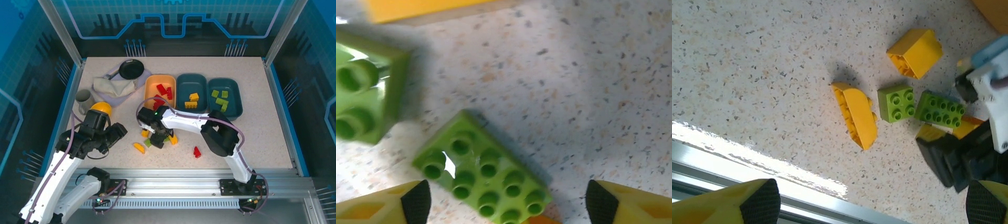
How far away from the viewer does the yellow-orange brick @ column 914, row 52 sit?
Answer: Approximately 255 mm.
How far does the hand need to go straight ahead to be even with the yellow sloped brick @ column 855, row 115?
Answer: Approximately 138 mm.
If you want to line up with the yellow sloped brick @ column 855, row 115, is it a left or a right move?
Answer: Left.
